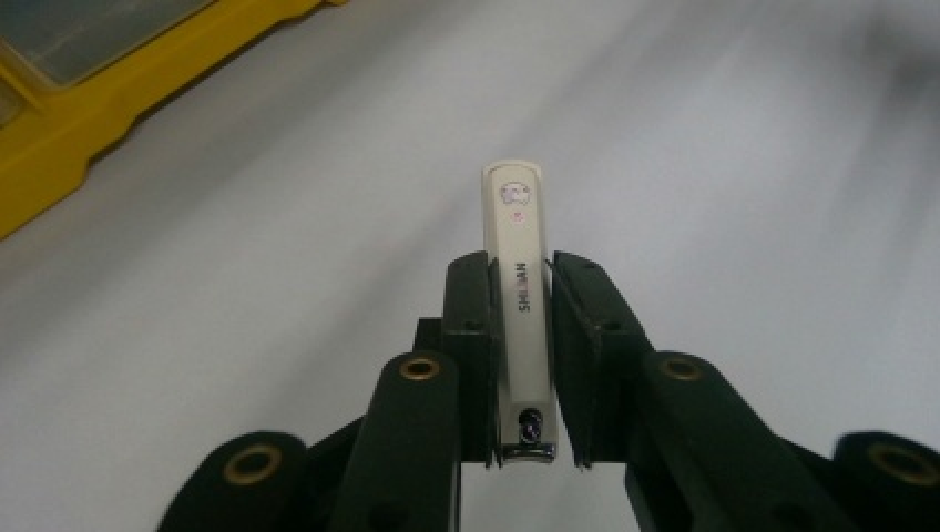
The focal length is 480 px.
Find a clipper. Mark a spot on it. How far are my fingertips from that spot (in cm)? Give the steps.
Where the fingertips would meet: at (511, 298), depth ≈ 11.4 cm
Clipper: at (513, 236), depth ≈ 9.4 cm
Ahead = object depth − fingertip depth = 9.4 − 11.4 = -2.0 cm
Right of the fingertips ≈ -0.1 cm
Down from the fingertips ≈ -1.3 cm
Total distance = √(ahead² + right² + down²) = √((-2.0)² + (-0.1)² + (-1.3)²) = 2.4 cm
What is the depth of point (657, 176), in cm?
20.1
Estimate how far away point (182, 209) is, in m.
0.185
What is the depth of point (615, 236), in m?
0.188
